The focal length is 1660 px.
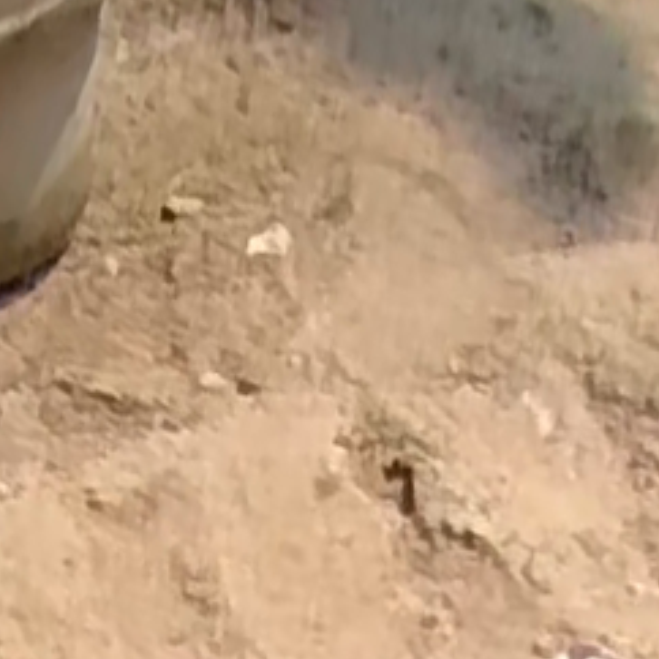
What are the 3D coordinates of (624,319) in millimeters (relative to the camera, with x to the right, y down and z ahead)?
(154, -5, 864)

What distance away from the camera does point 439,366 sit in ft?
2.793

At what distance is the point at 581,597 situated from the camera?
2.374 feet

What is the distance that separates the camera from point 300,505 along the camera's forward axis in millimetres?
757

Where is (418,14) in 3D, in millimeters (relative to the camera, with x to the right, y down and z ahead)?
(56, -199, 1071)

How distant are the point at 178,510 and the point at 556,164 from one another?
34.2 cm

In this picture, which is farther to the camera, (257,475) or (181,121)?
(181,121)

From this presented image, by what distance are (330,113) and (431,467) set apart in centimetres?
30.0

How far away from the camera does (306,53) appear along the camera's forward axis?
41.49 inches

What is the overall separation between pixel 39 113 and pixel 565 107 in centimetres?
32.9

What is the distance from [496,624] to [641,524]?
0.112 metres

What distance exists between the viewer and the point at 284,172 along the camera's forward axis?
0.960m

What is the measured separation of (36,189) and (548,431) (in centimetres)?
28.7

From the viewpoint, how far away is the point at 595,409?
826 mm

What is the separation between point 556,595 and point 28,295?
33.2cm

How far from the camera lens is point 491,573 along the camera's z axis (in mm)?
725

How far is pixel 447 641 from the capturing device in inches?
27.90

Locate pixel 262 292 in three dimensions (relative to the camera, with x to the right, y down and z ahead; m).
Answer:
(-0.036, -0.020, 0.902)

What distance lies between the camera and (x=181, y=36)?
3.571 feet

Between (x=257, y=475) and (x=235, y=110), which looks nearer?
(x=257, y=475)
